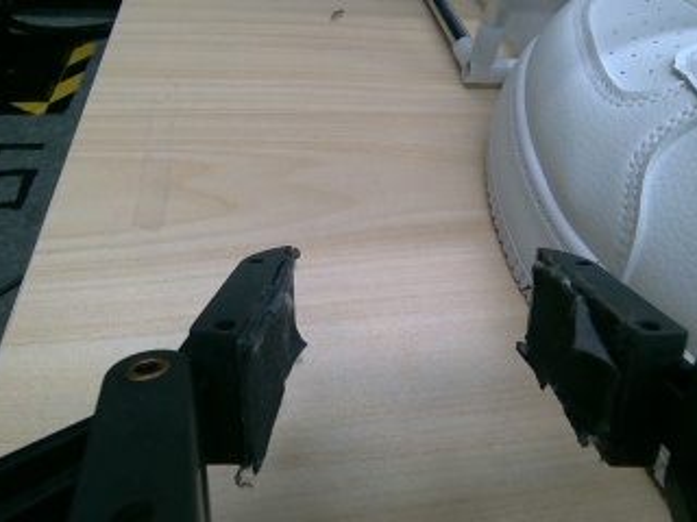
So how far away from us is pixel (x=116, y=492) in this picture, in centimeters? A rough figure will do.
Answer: Pixel (x=116, y=492) sits about 5 cm away.
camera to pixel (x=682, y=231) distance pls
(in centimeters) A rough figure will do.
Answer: About 10 cm.
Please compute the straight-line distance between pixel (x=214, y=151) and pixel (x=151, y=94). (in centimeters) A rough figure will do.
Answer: Around 5 cm.
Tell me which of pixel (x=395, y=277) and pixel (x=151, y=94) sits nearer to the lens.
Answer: Pixel (x=395, y=277).
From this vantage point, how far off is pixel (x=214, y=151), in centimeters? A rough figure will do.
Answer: Its depth is about 18 cm.
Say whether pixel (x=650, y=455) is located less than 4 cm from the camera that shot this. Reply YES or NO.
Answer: NO
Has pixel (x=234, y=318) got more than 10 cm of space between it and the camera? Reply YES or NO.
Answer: NO
